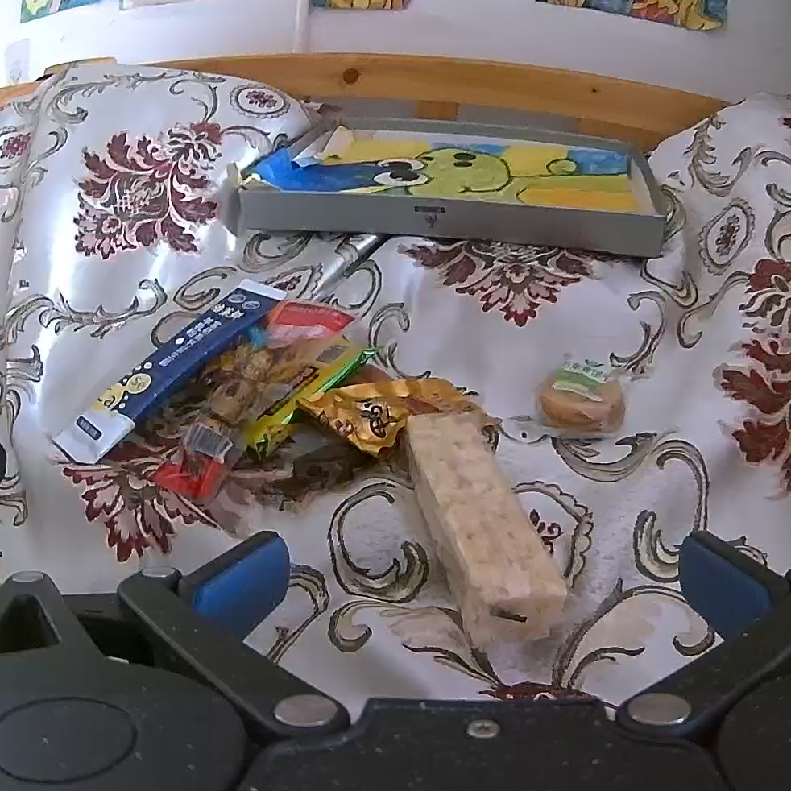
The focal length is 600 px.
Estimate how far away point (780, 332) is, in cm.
34.0
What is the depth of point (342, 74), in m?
0.636
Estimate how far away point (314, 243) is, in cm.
48.5
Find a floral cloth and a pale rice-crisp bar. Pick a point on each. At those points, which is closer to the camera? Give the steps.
Floral cloth: at (759, 482), depth ≈ 28.6 cm
Pale rice-crisp bar: at (484, 522), depth ≈ 23.8 cm
Depths: 23.8 < 28.6
Closer to the camera: pale rice-crisp bar
